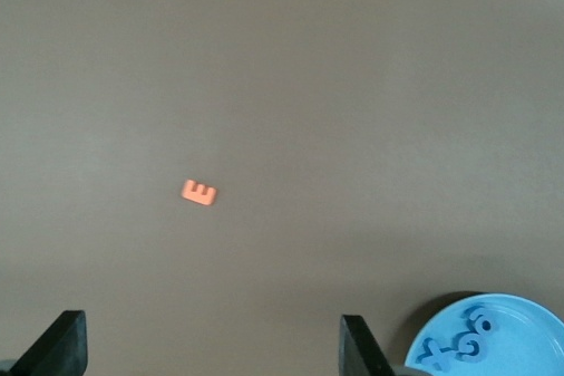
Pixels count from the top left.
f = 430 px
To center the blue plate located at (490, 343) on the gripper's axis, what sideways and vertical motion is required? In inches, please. 11.1 in right / 5.9 in down.
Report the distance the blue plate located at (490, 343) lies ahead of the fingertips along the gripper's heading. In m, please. 0.288 m.
